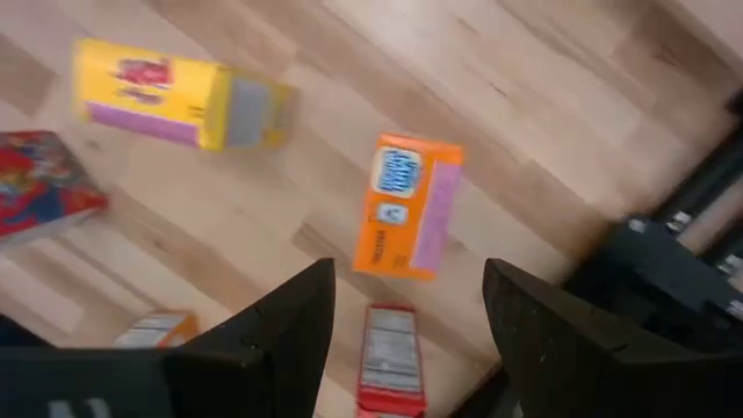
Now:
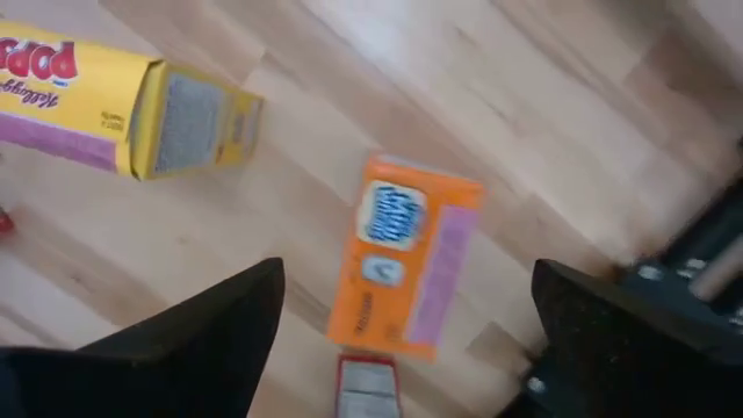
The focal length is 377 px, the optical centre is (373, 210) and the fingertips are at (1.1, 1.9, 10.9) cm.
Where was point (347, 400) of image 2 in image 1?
[374, 334]
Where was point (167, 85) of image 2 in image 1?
[232, 86]
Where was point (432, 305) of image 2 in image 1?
[431, 240]
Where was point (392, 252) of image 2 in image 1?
[398, 199]
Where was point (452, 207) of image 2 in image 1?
[442, 164]
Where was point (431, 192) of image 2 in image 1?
[425, 153]
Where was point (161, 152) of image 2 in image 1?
[230, 133]
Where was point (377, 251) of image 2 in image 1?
[387, 199]
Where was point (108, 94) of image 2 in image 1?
[193, 93]
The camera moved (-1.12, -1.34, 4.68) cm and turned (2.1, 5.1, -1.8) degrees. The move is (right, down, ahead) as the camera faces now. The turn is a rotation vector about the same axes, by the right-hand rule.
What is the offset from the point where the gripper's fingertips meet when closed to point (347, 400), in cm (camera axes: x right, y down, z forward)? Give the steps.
In image 1: (374, 334)
Lens distortion: small
Without the rotation = (374, 334) rotated by (-2.1, -5.1, 1.8) degrees = (336, 350)
Shift in y = 350 - 400 = -50 px
Pixels from centre = 350 - 210 = 140 px
Depth = (focal length × move down - pixels from centre × move ahead) / shift = (377 × (-1.34) - 140 × 4.68) / (-50) = (-505.18 - 655.2) / (-50) = -1160.38 / (-50) = 23.2 cm
Right of the camera = (x - centre x) × depth / focal length = (347 - 373) × 23.2 / 377 = -1.6 cm
Down from the camera = (y - centre y) × depth / focal length = (400 - 210) × 23.2 / 377 = 11.7 cm
From the fingertips = (right, down, depth) - fingertips = (-1.6, 11.7, 23.2) - (1.1, 1.9, 10.9) = (-2.7, 9.8, 12.3) cm
Between the fingers? no
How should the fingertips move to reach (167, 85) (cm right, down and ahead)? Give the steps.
In image 1: (232, 86)
Lens distortion: small
Without the rotation = (232, 86) rotated by (-2.1, -5.1, 1.8) degrees = (198, 92)
Shift in x = 198 - 167 = 31 px
Pixels from centre = 198 - 373 = -175 px
Depth = (focal length × move right - pixels from centre × move ahead) / shift = (377 × (-1.12) - (-175) × 4.68) / 31 = (-422.24 - (-819)) / 31 = 396.76 / 31 = 12.8 cm
Right of the camera = (x - centre x) × depth / focal length = (167 - 373) × 12.8 / 377 = -7.0 cm
Down from the camera = (y - centre y) × depth / focal length = (85 - 210) × 12.8 / 377 = -4.2 cm
From the fingertips = (right, down, depth) - fingertips = (-7.0, -4.2, 12.8) - (1.1, 1.9, 10.9) = (-8.1, -6.1, 1.9) cm
Between the fingers? no
